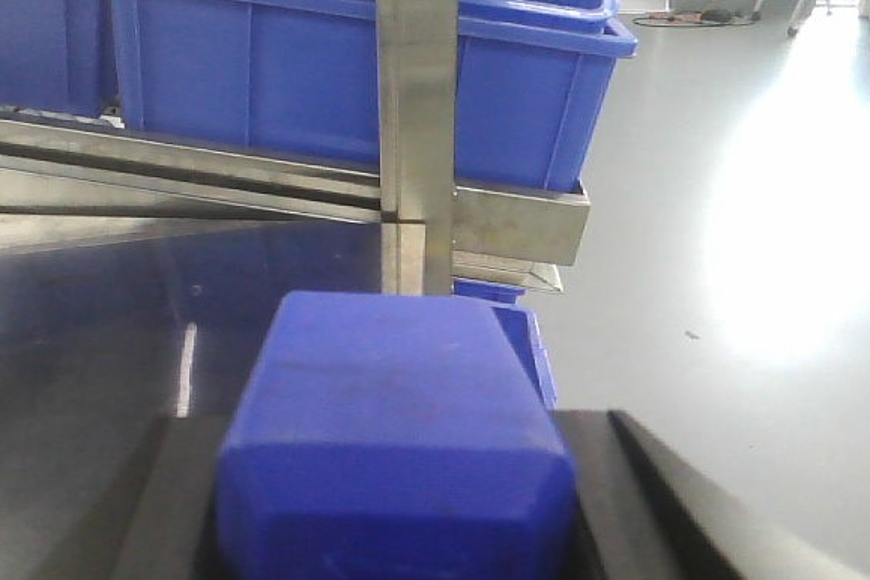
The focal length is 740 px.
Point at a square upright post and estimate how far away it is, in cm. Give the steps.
Location: (416, 89)
Edge pixels: (379, 109), (454, 109)
Apparent size = 454 − 379 = 75 px
Actual size ≈ 6.3 cm
Depth = focal length × actual size ÷ apparent size = 740 × 6.3 ÷ 75 = 62.2 cm
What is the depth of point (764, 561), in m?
0.072
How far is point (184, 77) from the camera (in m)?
0.685
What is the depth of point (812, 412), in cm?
148.7
